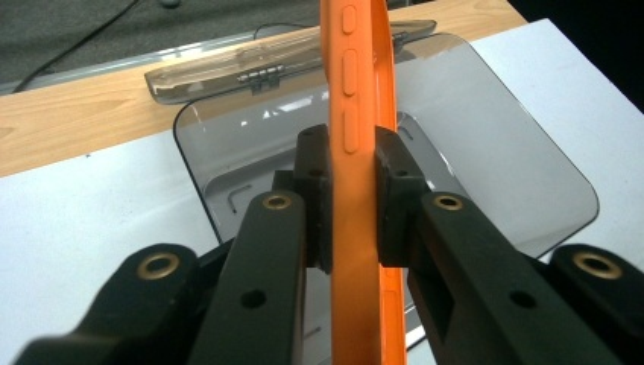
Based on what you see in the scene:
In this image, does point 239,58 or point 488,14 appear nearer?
point 239,58

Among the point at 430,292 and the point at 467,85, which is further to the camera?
the point at 467,85

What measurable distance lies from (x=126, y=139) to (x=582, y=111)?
50.6 centimetres

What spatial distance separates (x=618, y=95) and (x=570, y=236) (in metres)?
0.357

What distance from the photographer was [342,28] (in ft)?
0.329

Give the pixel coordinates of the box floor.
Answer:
(471, 151)

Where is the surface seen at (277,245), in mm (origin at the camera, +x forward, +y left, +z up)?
(64, 9, -12)

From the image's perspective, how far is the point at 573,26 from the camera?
642 millimetres

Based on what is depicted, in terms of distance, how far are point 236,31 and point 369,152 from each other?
51.47 inches

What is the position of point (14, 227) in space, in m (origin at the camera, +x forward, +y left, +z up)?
(0.233, 0.219, -0.032)

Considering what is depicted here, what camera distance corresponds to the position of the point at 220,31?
1214mm

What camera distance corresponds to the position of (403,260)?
87 millimetres

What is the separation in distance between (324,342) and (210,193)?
0.474 ft

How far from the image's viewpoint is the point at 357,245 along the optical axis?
0.088m

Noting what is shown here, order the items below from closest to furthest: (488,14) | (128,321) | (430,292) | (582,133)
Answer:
1. (128,321)
2. (430,292)
3. (582,133)
4. (488,14)

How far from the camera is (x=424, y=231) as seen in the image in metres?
0.075

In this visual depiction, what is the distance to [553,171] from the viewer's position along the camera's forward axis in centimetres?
23.2

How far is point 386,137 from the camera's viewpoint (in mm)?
104
